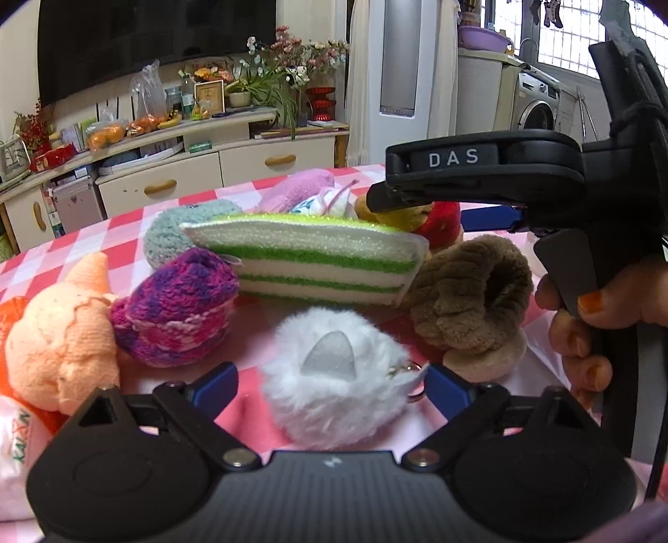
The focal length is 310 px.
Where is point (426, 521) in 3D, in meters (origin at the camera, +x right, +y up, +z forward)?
(0.017, -0.042, 0.045)

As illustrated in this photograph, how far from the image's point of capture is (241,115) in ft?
3.552

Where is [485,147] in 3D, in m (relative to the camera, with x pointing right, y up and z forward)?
(0.051, 0.049, 0.088)

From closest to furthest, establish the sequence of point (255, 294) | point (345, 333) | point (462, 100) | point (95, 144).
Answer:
point (345, 333), point (255, 294), point (95, 144), point (462, 100)

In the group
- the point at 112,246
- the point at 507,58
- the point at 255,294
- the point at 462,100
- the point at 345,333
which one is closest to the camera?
the point at 345,333

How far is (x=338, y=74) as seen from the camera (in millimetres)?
1284

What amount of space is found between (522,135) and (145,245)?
0.266 meters

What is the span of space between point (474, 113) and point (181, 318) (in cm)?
192.2

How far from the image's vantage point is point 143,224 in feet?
1.066

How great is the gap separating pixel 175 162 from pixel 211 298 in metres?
1.171

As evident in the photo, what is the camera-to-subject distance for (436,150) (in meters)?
0.102

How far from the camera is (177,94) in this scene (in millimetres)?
1033

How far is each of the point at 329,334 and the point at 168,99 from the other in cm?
138.8

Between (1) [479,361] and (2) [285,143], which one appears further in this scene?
(2) [285,143]

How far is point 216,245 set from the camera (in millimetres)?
158

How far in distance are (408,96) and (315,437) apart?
4.701 ft

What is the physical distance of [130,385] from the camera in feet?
0.528

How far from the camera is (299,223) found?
0.147 m

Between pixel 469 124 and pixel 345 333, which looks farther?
pixel 469 124

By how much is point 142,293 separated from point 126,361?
7.0 centimetres

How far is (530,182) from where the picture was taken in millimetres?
86

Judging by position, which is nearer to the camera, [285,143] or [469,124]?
[285,143]

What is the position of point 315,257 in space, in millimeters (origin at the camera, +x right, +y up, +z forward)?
(-9, 19, 160)
